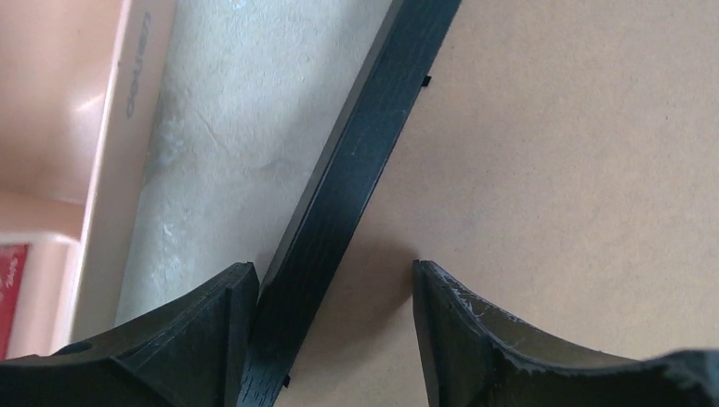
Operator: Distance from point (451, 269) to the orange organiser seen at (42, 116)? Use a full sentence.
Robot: Measured in 3D, the distance from the orange organiser seen at (42, 116) to point (451, 269) is 16.2 centimetres.
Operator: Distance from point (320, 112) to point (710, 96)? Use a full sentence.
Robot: Measured in 3D, the distance from point (710, 96) to point (320, 112) is 17.4 centimetres.
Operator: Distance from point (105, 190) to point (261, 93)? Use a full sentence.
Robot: Measured in 3D, the distance from point (261, 93) to point (105, 190) is 6.4 centimetres.
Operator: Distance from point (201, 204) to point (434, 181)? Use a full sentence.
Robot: Measured in 3D, the distance from point (434, 181) to point (201, 204) is 9.3 centimetres.
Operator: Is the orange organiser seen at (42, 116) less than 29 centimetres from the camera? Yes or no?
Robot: yes
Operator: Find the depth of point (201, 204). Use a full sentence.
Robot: The z-distance from the camera to point (201, 204) is 15.0 centimetres.
